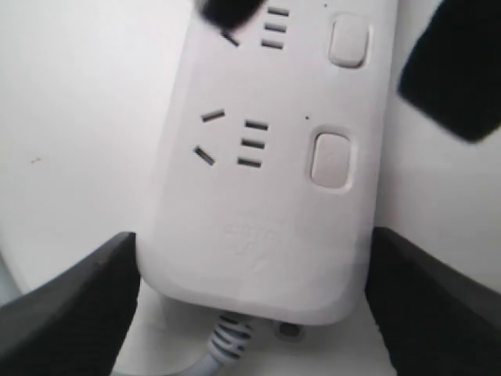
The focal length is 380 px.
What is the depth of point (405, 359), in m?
0.087
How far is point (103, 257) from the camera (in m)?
0.097
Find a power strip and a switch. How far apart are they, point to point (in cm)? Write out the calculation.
Power strip: at (258, 223), depth ≈ 10.6 cm
Switch: at (350, 31), depth ≈ 12.4 cm
Offset across the image ≈ 6.6 cm
Depth offset = 12.4 - 10.6 = 1.8 cm
Distance = √(offset across the image² + depth offset²) = √(6.6² + 1.8²) = 6.8 cm
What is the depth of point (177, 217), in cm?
10.7
